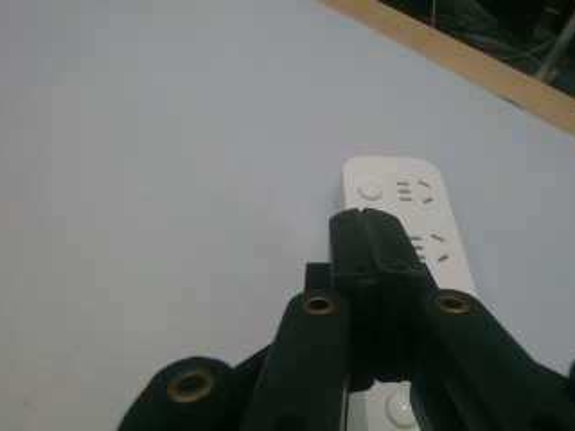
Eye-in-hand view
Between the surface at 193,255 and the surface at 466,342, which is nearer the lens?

The surface at 466,342, it seems.

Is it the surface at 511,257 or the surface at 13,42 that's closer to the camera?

The surface at 511,257 sits closer.

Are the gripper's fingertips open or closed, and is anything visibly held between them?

The fingertips are closed together, and nothing can be seen held between them.

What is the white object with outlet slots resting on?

A pale, greyish-blue tabletop

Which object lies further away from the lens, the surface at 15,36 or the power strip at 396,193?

The surface at 15,36 sits farther back.

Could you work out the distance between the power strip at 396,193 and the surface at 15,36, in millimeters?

Roughly 377 millimeters.

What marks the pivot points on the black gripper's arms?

They are marked by brass-coloured rings.

